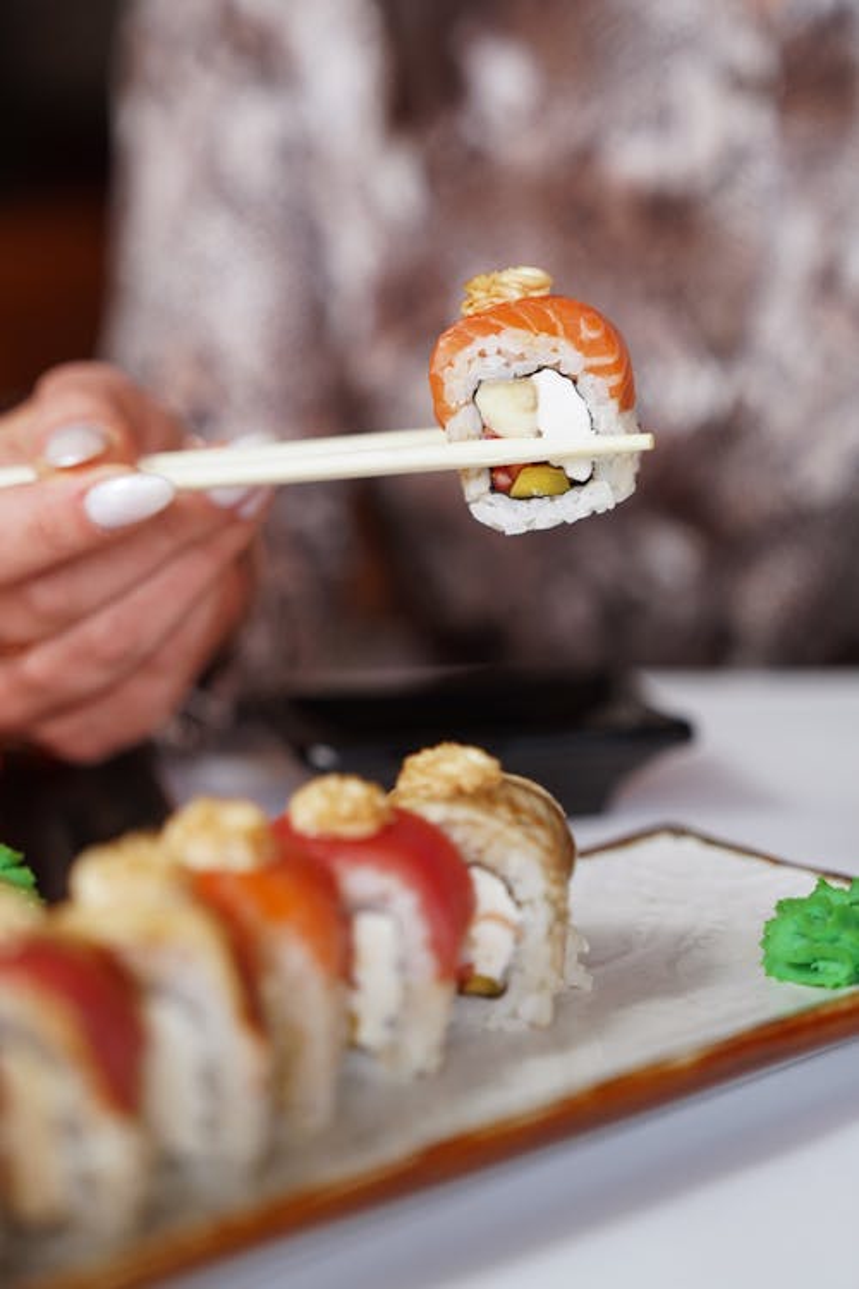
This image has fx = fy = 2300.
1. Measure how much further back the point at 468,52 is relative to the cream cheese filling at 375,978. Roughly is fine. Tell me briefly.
18 inches.
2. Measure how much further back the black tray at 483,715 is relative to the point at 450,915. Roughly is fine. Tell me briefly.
10 inches.
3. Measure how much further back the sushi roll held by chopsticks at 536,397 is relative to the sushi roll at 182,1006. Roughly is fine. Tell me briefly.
3 inches.
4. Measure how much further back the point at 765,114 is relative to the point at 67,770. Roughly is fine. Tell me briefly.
6 inches.
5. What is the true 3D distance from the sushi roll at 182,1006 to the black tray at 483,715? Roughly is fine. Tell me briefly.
They're about 12 inches apart.
